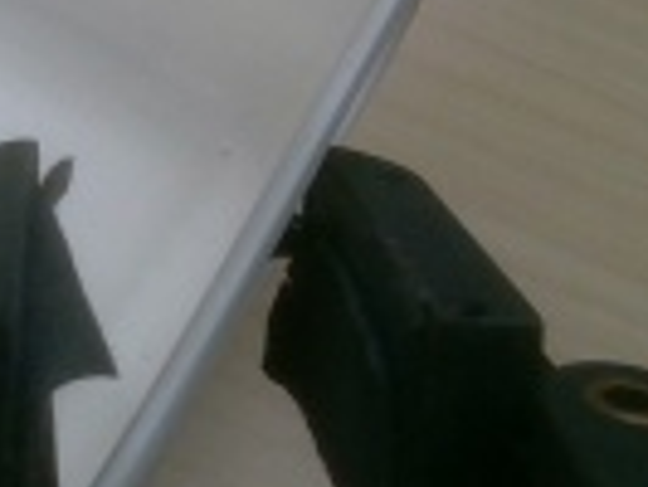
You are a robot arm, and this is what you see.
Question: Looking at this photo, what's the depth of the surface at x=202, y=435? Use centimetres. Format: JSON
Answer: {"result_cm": 22.9}

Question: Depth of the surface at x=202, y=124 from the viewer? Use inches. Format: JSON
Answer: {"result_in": 10.2}

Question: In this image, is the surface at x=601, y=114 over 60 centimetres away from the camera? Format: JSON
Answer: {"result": false}

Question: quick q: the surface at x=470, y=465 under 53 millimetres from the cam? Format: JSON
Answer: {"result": false}

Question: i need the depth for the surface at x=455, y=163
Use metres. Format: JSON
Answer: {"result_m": 0.279}

